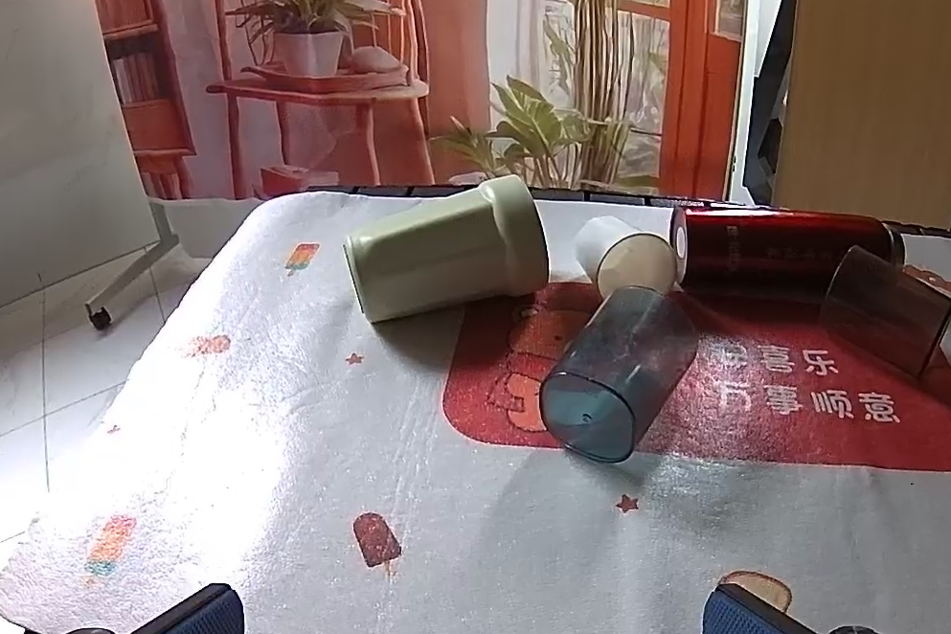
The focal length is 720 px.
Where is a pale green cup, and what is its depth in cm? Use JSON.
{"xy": [449, 258], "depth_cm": 47.5}
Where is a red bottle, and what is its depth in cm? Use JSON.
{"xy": [783, 241], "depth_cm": 49.1}
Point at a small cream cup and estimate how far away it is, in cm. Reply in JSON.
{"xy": [625, 254], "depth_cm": 47.6}
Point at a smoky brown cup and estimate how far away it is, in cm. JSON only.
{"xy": [886, 318], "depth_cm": 42.9}
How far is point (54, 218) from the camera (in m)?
1.513
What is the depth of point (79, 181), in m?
1.491
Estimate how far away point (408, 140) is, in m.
1.128
